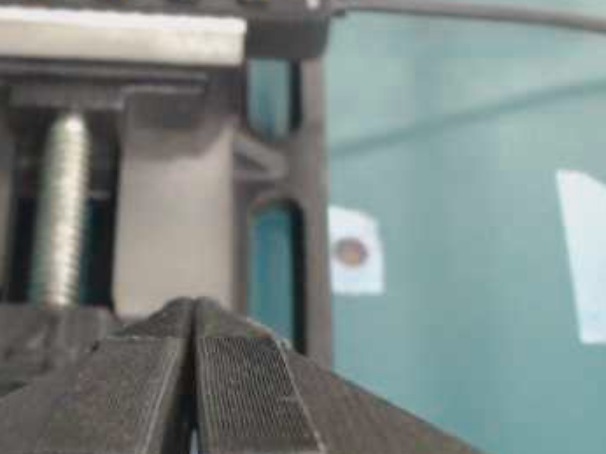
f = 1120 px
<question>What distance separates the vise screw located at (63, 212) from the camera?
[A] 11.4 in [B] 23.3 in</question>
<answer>A</answer>
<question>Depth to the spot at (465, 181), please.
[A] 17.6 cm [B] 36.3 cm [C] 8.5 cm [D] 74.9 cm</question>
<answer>B</answer>
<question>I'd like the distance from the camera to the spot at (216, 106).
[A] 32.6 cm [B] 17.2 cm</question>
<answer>A</answer>
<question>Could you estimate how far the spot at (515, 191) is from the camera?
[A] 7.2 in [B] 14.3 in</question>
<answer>B</answer>
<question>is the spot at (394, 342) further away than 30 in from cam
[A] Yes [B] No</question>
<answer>B</answer>
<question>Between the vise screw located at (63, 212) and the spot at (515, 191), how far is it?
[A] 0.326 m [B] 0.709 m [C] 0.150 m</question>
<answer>C</answer>
